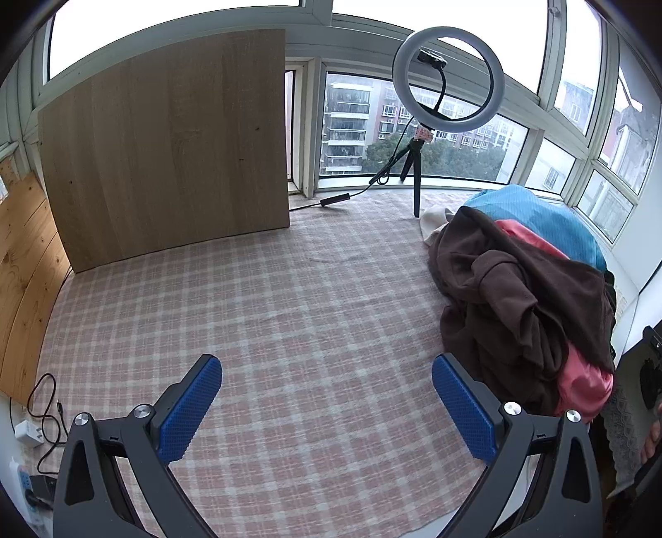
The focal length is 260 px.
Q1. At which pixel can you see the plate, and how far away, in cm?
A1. No plate visible.

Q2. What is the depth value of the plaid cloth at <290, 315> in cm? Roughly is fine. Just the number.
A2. 37

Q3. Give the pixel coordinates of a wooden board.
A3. <166, 149>

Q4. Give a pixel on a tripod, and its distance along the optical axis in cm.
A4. <416, 157>, 51 centimetres

